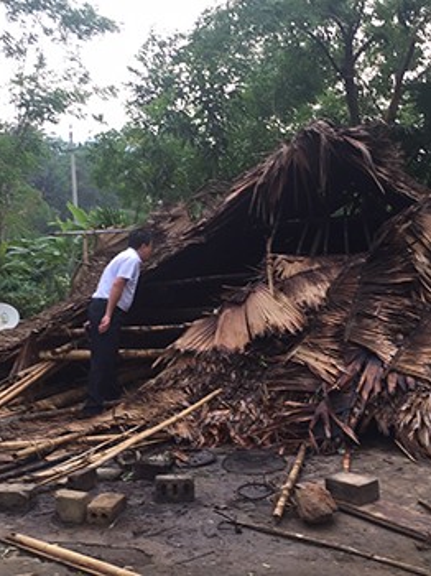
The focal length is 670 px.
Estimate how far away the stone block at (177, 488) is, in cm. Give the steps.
Endpoints: (154, 488), (195, 488)
Real span ≈ 21.7 cm
Apparent span = 195 - 154 = 41 px
Distance = focal length × real span / apparent span = 670 × 21.7 / 41 = 354.6 cm
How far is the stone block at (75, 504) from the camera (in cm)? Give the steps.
Endpoints: (54, 498), (91, 498)
Real span ≈ 18.1 cm
Apparent span = 91 - 54 = 37 px
Distance = focal length × real span / apparent span = 670 × 18.1 / 37 = 327.8 cm
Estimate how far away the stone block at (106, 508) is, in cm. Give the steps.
Endpoints: (87, 506), (125, 506)
Real span ≈ 18.7 cm
Apparent span = 125 - 87 = 38 px
Distance = focal length × real span / apparent span = 670 × 18.7 / 38 = 329.7 cm
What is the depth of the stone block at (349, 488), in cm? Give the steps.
Endpoints: (325, 484), (380, 493)
Real span ≈ 28.5 cm
Apparent span = √((380 - 325)² + (493 - 484)²) = 56 px
Distance = focal length × real span / apparent span = 670 × 28.5 / 56 = 341.0 cm
